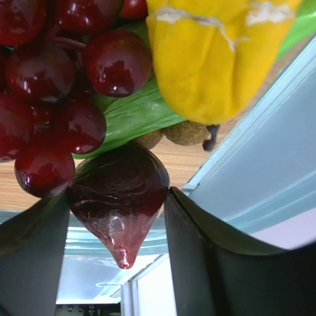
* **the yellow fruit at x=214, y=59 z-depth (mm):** 78
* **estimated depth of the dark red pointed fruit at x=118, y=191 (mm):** 126
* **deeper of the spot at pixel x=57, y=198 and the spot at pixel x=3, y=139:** spot at pixel x=57, y=198
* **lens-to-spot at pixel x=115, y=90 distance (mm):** 85
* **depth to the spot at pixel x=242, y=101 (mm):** 86
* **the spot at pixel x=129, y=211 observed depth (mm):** 127
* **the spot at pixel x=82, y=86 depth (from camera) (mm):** 92
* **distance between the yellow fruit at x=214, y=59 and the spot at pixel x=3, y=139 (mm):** 62
